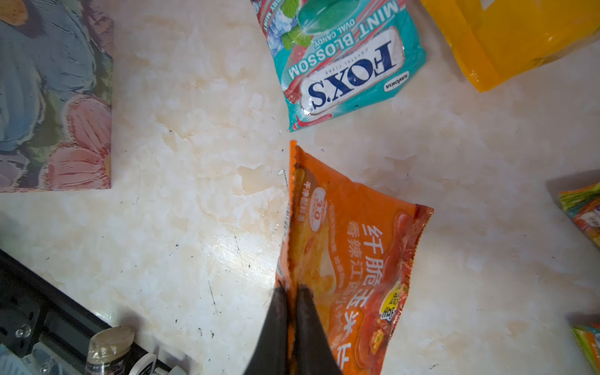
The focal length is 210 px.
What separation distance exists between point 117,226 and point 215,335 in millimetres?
170

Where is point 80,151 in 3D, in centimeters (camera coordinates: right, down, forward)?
(-22.2, -2.6, 22.1)

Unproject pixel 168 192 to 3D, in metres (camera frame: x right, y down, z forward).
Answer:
(-0.143, 0.016, 0.245)

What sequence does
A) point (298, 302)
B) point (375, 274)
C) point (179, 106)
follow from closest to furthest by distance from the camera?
point (298, 302)
point (375, 274)
point (179, 106)

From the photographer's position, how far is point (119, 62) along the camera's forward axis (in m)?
0.268

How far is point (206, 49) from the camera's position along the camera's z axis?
246 mm

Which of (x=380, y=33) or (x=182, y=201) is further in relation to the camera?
(x=182, y=201)

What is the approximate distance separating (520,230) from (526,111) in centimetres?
9.5

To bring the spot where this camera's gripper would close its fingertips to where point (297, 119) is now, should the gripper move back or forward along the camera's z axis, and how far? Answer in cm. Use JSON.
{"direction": "forward", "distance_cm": 10.2}

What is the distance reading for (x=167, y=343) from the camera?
0.235 metres

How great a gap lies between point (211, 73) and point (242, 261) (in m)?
0.201

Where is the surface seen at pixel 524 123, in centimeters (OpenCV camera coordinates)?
(20.0, -4.3, 18.0)

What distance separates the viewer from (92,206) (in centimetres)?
26.6

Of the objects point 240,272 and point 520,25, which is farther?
point 240,272

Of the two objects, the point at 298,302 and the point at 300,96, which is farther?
the point at 300,96

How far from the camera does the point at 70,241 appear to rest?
0.885 feet

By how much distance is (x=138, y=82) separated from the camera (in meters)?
0.261

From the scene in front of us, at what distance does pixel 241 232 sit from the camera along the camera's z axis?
0.738ft

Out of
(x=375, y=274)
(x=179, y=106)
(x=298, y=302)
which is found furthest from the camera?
(x=179, y=106)

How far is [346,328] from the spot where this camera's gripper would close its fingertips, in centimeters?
4.0

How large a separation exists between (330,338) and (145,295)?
24.3 cm

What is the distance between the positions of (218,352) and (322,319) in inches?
7.59

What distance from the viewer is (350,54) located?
0.577 feet

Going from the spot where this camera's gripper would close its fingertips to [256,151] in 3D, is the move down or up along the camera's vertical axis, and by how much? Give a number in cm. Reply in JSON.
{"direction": "up", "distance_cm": 7.7}

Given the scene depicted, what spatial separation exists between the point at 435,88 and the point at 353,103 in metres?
0.078

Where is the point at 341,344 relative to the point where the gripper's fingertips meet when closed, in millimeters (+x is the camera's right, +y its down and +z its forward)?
(27, 30, 13)

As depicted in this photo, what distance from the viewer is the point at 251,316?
0.218m
